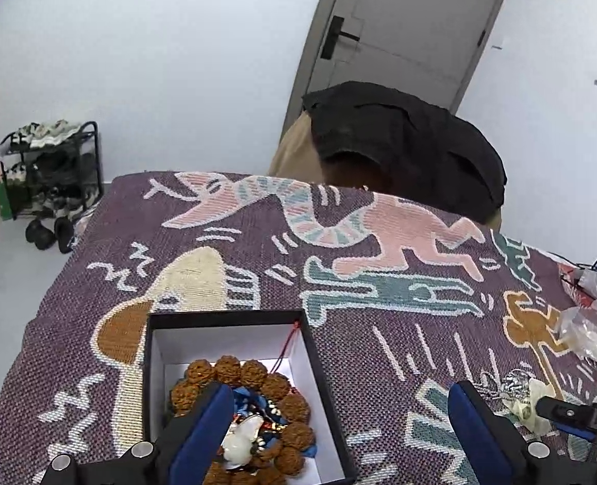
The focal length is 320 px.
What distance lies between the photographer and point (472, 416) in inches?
3.04

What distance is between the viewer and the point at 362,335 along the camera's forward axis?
0.896 ft

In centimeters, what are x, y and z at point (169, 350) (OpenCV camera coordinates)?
(-9.0, 6.9, 19.6)

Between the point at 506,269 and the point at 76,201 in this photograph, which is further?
the point at 76,201

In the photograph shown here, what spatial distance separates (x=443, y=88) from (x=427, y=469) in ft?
5.838

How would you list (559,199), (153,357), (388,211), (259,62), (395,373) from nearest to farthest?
(153,357) → (395,373) → (388,211) → (559,199) → (259,62)

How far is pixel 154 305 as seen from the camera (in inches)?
10.02

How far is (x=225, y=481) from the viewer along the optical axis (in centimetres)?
13.2

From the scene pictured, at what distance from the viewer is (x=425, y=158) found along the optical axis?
614 millimetres

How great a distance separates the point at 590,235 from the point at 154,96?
192.0cm

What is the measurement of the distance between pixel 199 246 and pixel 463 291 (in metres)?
0.318

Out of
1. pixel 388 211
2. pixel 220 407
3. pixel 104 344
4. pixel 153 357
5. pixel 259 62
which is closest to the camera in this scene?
pixel 220 407

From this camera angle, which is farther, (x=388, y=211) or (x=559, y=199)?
(x=559, y=199)

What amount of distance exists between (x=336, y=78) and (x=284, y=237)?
53.15 inches

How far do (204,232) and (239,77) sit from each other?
1328 millimetres

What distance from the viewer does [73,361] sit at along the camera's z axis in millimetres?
188

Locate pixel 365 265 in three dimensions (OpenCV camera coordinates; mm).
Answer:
(76, 26, 358)

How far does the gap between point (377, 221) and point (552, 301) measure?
1.093 feet

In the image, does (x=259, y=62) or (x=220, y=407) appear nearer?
(x=220, y=407)

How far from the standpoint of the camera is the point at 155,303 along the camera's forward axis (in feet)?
0.843

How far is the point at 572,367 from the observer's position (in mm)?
282

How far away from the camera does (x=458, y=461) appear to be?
179 millimetres

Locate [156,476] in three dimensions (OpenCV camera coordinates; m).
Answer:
(-0.039, 0.057, 0.059)
